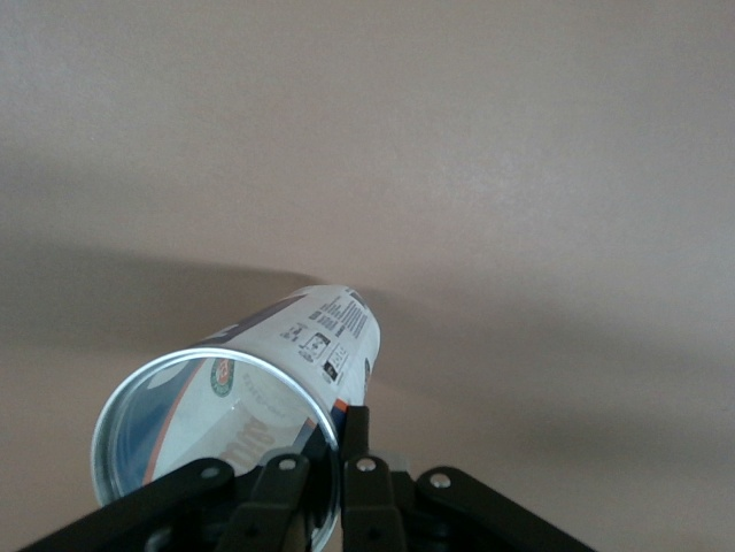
The spot at <213, 468> appears at a camera distance of 11.3 centimeters.
Given the spot at <286, 221> and the tennis can at pixel <287, 351>, the farther one from the lens is the spot at <286, 221>.
Of the spot at <587, 351> and the spot at <72, 469>, nearest the camera position is the spot at <72, 469>.
